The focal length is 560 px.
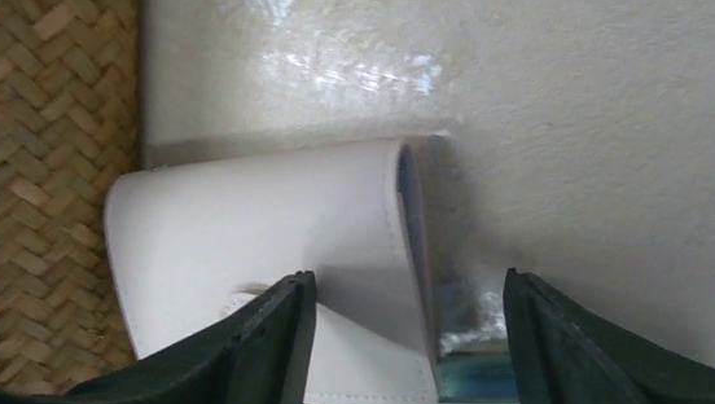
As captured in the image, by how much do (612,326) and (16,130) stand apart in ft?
0.53

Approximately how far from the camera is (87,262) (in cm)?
19.6

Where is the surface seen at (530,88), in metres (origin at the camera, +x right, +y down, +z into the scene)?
(0.046, -0.030, 0.143)

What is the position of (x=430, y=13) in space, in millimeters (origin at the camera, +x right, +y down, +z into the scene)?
(20, -52, 151)

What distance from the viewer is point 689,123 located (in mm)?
127

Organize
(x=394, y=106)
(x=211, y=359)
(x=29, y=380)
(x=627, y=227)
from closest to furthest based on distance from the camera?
(x=211, y=359), (x=627, y=227), (x=394, y=106), (x=29, y=380)

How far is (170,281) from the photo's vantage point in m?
0.18

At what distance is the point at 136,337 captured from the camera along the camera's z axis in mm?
194

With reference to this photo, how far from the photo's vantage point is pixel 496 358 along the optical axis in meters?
0.16

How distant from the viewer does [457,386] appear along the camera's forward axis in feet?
0.52

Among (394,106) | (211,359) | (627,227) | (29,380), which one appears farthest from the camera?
(29,380)

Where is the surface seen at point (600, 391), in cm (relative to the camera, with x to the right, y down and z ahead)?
(2.9, 2.2, 6.5)

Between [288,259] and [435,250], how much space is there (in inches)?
1.68

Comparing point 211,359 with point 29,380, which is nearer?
point 211,359

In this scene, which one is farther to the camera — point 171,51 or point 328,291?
point 171,51

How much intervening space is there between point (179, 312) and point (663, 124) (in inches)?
5.92

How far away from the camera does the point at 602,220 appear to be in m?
0.14

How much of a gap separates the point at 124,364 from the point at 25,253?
67mm

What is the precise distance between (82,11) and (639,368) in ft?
0.57

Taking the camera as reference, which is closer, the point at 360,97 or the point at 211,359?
the point at 211,359

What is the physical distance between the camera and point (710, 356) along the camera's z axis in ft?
0.45

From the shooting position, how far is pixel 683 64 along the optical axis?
0.12 m

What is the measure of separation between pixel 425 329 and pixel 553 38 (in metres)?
0.08
